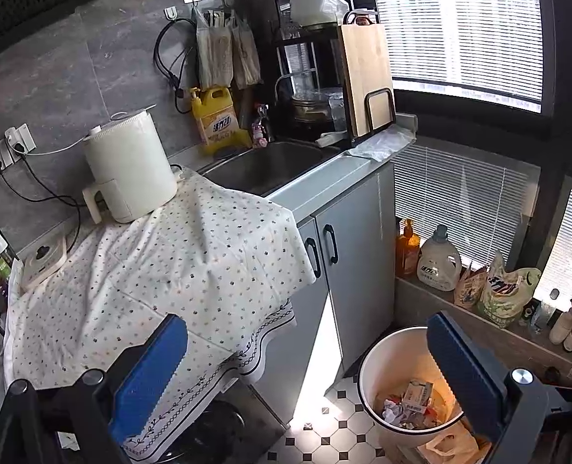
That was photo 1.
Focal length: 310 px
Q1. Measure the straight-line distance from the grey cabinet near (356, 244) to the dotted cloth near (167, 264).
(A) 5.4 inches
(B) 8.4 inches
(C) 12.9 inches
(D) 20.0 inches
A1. (D)

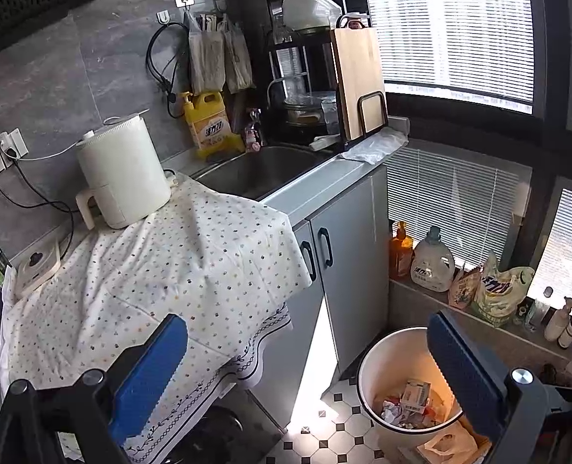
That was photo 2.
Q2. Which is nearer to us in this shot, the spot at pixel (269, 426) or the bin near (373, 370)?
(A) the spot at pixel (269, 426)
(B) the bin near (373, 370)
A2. (B)

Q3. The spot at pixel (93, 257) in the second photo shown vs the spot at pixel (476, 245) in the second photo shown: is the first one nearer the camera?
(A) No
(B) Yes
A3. (B)

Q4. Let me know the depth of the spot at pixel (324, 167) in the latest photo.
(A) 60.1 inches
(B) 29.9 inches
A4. (B)

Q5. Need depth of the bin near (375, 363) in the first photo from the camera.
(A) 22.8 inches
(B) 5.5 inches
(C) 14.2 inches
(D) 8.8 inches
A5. (A)

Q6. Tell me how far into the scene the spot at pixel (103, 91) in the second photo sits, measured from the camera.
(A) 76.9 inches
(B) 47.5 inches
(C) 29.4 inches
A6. (C)

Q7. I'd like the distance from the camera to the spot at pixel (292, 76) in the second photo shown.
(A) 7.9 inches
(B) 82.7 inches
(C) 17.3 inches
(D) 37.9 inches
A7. (D)

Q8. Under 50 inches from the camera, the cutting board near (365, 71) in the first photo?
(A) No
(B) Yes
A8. (B)

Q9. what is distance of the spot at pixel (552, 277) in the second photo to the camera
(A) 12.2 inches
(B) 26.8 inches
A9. (B)

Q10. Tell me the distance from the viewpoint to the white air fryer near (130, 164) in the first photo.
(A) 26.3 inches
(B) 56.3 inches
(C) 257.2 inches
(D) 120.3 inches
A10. (A)

